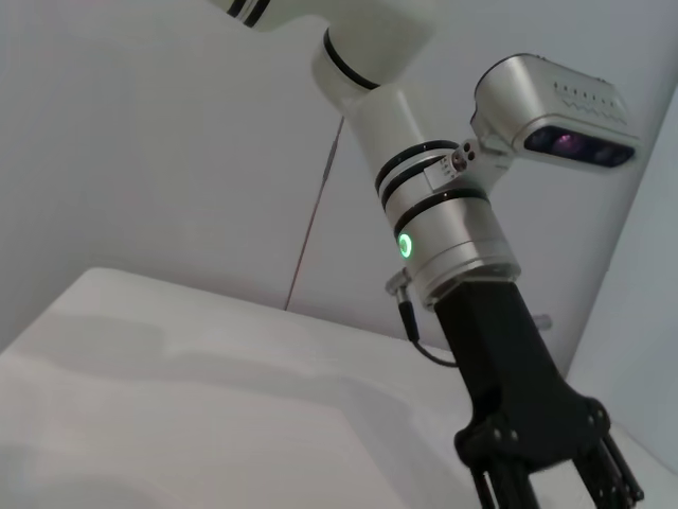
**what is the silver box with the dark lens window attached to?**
it's mounted on the side of the robot arm, just above the gripper.

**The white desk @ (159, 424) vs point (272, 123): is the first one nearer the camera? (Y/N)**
Y

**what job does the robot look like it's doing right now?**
no clear task is going on, since the arm is just held up with nothing visible being handled.

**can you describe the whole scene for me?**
a silver and white robot arm reaches down from the top of the view, with a black gripper on its end and a camera-like unit mounted on its side. behind it there's a plain white surface with soft shadows, and pale grey walls. a small green ring light is glowing on the arm.

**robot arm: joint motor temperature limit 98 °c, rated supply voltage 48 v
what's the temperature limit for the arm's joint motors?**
the joint motor temperature limit is 98 °c.

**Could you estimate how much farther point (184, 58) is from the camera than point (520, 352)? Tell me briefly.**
Something like 13.6 in.

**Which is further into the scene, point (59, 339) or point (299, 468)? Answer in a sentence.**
Point (59, 339), it's more distant.

